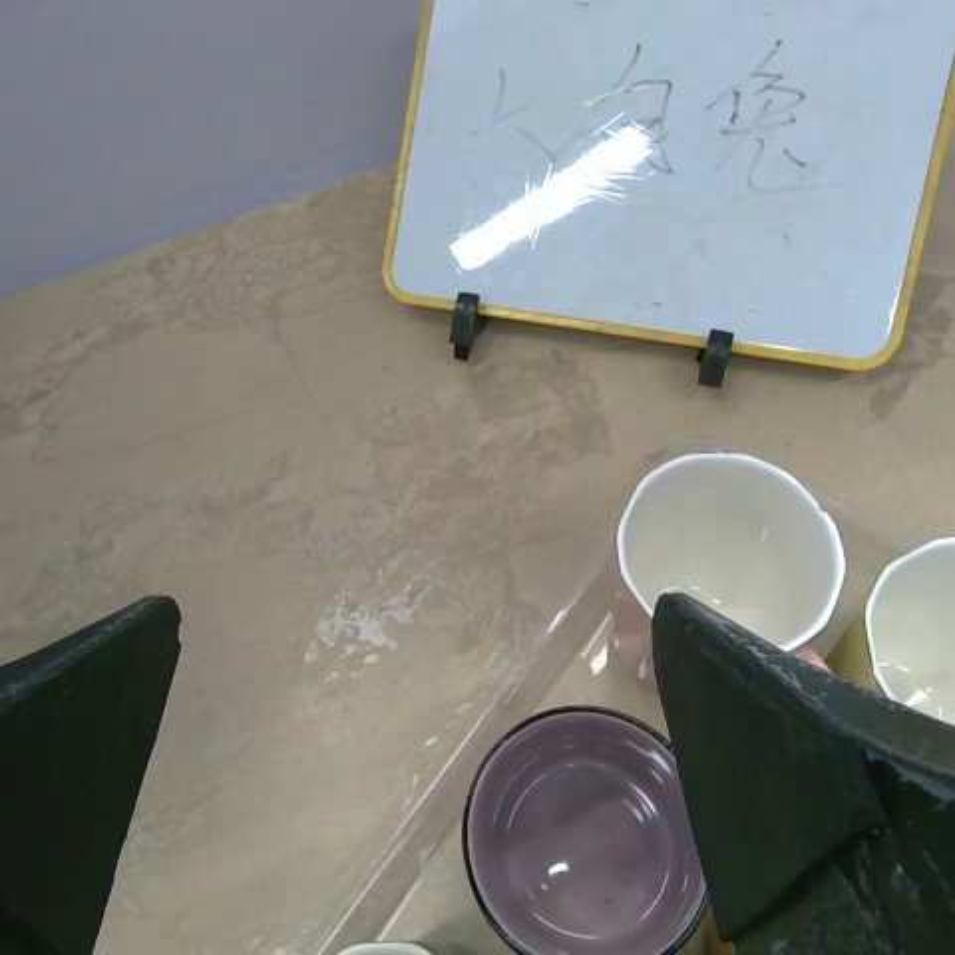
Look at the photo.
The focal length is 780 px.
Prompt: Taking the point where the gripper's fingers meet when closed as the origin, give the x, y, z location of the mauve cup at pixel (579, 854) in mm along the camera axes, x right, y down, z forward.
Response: (56, 116, 146)

